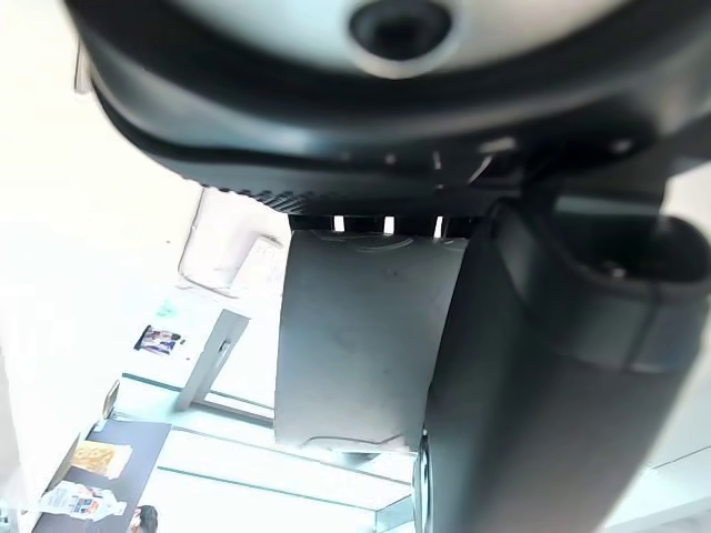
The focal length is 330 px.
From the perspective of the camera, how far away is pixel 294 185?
2.37 inches

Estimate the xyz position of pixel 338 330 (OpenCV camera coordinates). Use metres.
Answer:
(-0.008, 0.011, 0.080)

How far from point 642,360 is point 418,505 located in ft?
0.225

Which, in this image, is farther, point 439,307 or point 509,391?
point 439,307

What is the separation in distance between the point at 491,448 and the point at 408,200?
4.6 centimetres

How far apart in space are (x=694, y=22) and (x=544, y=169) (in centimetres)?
2.1

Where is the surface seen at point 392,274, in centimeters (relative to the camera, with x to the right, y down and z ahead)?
(0.5, -0.2, 8.2)

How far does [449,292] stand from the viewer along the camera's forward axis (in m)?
0.080

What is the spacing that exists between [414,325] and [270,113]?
53mm

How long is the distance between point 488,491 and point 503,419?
0.014 m

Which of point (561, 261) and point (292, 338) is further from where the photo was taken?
point (292, 338)

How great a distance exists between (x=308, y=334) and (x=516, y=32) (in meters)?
0.067

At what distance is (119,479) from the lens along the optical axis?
0.938 meters

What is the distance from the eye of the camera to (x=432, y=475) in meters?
0.070

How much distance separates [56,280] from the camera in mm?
339

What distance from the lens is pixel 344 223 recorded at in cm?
9.4

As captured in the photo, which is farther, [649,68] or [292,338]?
[292,338]

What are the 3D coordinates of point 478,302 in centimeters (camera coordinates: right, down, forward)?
(1.8, 0.3, 5.5)

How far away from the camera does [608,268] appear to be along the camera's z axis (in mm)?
40

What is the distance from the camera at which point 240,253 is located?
2.988 feet

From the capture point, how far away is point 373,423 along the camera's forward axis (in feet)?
0.267
